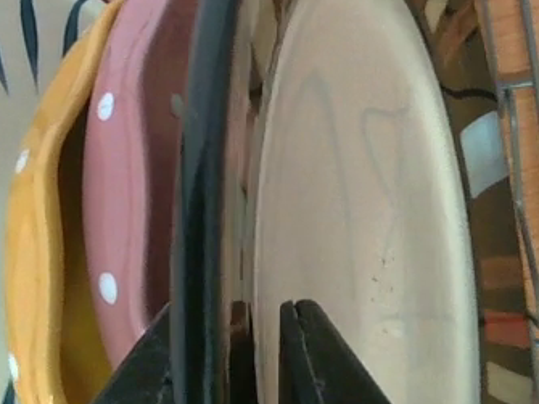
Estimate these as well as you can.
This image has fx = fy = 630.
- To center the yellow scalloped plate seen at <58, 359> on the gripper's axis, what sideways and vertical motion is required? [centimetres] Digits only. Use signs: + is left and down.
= [4.1, 3.7]
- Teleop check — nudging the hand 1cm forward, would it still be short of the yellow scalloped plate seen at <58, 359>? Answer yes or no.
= yes
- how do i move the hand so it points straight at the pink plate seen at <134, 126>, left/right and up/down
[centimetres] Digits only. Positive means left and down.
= [2.4, -1.1]
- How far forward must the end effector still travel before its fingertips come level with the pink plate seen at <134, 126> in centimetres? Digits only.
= 5.1
